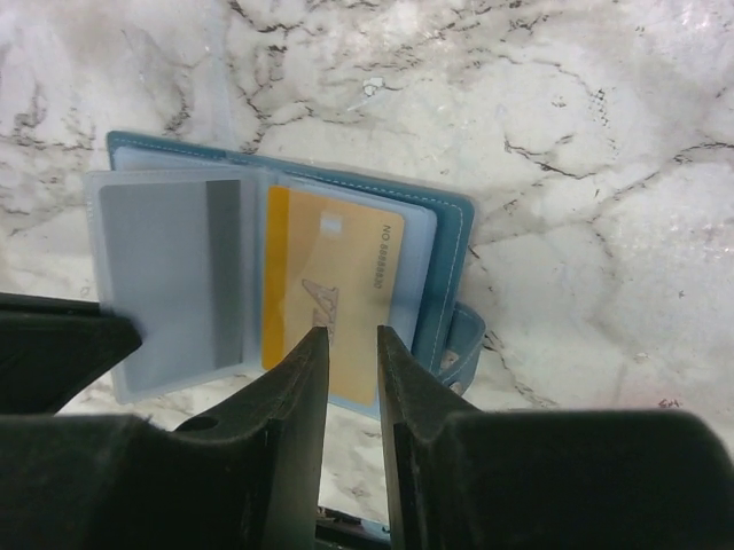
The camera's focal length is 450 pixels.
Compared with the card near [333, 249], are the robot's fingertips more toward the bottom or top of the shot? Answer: Bottom
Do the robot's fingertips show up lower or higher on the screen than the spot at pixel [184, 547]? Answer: Higher
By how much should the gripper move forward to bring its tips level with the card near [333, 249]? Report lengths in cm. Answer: Approximately 3.6 cm
